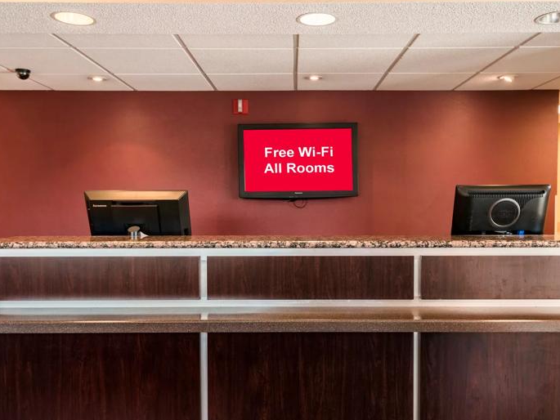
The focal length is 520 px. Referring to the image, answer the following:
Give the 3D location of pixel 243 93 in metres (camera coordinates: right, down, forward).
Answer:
(-0.35, -1.10, 4.96)

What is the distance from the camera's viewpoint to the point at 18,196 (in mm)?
4988

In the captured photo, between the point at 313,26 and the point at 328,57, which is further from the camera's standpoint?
the point at 328,57

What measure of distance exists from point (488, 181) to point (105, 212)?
11.9ft

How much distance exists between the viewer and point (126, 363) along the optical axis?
239 cm

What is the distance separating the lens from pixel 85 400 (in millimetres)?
2379

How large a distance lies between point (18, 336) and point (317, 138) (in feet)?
10.6

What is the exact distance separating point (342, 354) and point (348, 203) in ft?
9.04

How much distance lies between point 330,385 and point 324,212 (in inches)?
109

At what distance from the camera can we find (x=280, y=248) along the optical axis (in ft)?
7.89

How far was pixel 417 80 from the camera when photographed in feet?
14.7

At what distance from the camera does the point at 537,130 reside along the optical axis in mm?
4914

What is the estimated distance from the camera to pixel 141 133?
4988mm

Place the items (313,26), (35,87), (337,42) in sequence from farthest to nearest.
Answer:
(35,87) → (337,42) → (313,26)

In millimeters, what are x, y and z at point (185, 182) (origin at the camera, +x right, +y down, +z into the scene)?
(-899, -260, 4990)

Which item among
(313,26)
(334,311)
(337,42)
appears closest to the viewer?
(334,311)

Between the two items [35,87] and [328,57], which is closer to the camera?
[328,57]

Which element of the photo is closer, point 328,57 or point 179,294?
point 179,294

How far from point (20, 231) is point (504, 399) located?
446 cm

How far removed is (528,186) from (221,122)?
300 centimetres

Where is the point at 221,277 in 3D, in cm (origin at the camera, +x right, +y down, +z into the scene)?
(-27, 32, 242)

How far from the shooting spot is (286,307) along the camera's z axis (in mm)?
2394

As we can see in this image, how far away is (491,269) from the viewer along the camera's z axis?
2374mm
